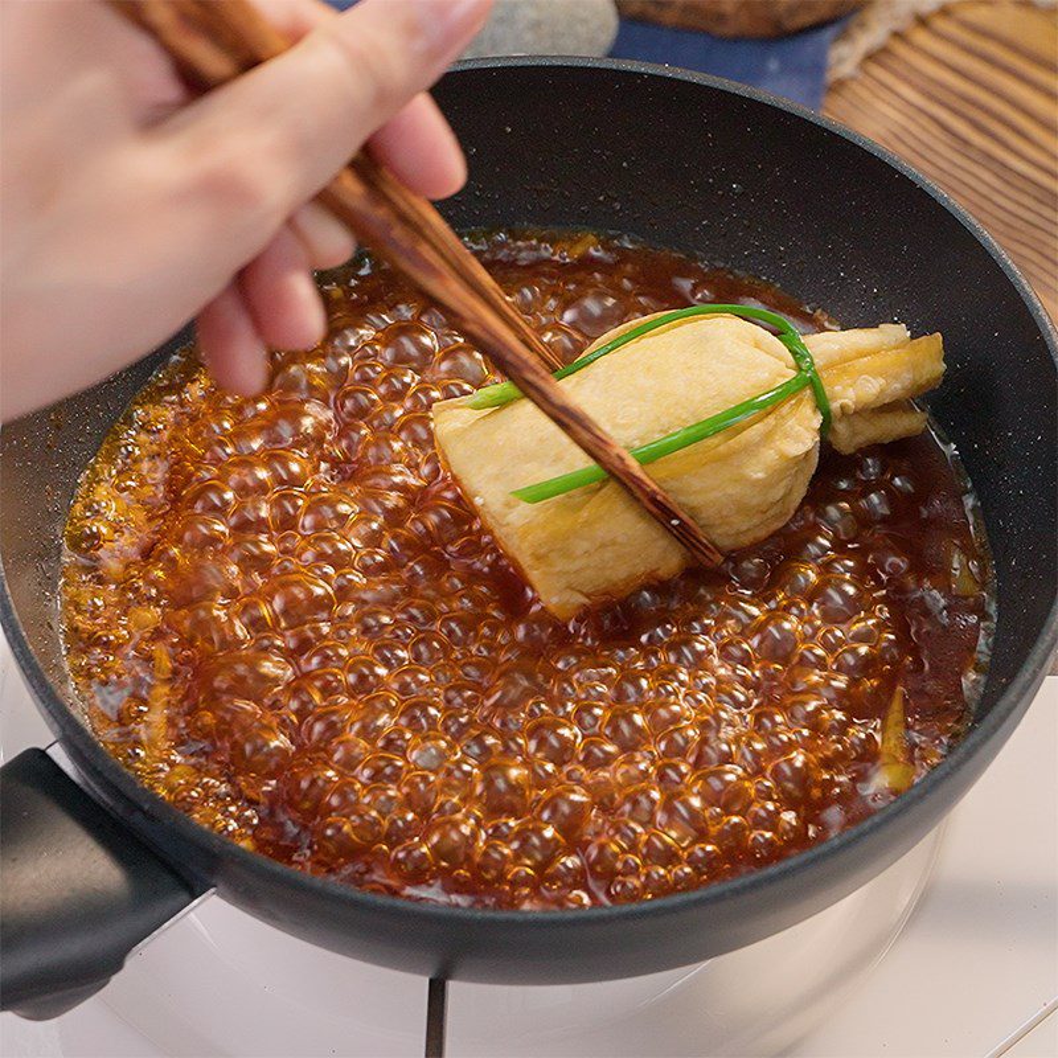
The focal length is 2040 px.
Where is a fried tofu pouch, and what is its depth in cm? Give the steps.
Position in the image: (694, 475)
Edges: (480, 515), (940, 356)
Size in pixels = sqrt((940 - 480)^2 + (515 - 356)^2) = 487 px
Physical size: about 10.5 cm
Distance = focal length * physical size / size in pixels = 2040 * 10.5 / 487 = 44.0 cm
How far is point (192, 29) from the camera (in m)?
0.339
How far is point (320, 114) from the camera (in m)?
0.341
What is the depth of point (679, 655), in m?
0.445
